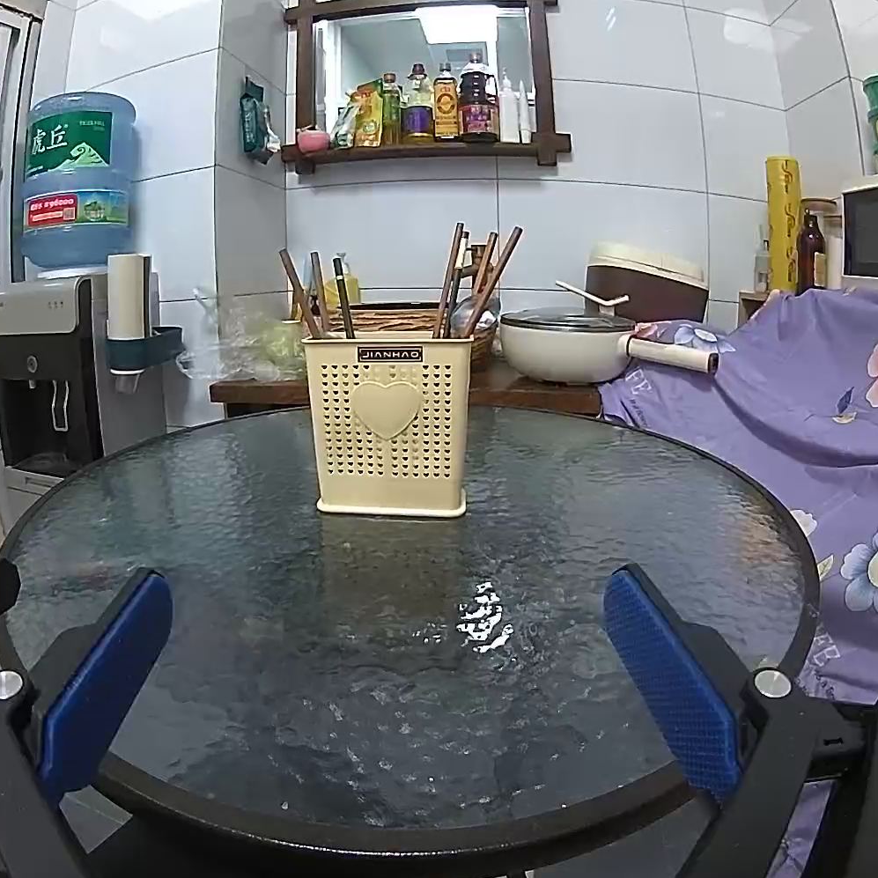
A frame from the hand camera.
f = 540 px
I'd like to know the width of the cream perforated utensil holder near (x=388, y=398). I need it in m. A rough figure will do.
about 0.13 m
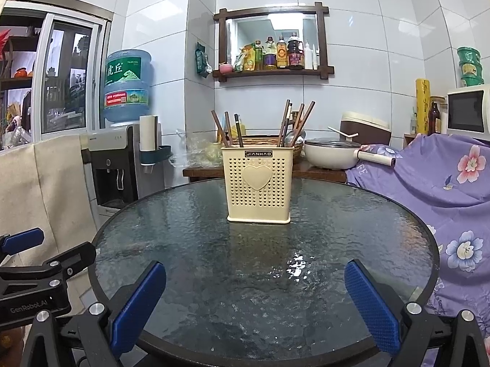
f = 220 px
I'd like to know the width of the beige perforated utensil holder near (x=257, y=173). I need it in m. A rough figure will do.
about 0.13 m
